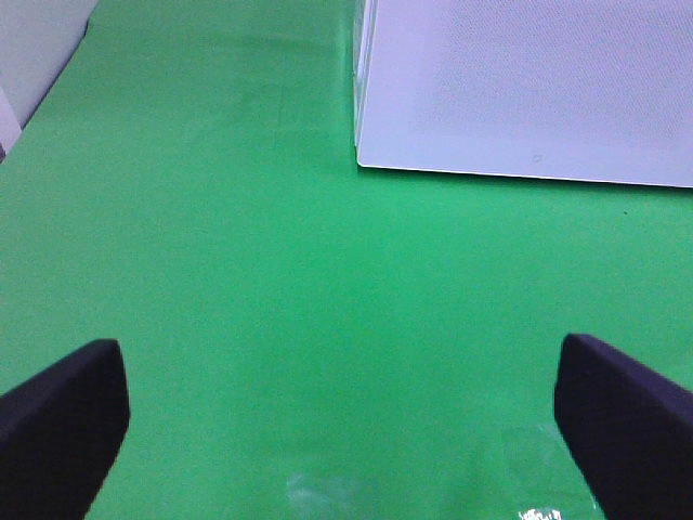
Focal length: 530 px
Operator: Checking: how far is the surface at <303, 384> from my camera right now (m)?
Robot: Relative to the camera, the surface at <303, 384> sits at a depth of 0.386m.
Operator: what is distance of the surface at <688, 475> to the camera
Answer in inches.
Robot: In this image, the depth of the surface at <688, 475> is roughly 3.2in.
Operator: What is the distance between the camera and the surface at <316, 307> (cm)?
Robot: Relative to the camera, the surface at <316, 307> sits at a depth of 43.2cm.
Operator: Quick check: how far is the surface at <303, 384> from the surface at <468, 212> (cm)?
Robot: Straight-line distance, the surface at <303, 384> to the surface at <468, 212>: 23.5cm.
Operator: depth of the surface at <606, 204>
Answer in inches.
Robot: In this image, the depth of the surface at <606, 204> is roughly 21.0in.
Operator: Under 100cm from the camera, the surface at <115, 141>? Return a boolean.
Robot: true
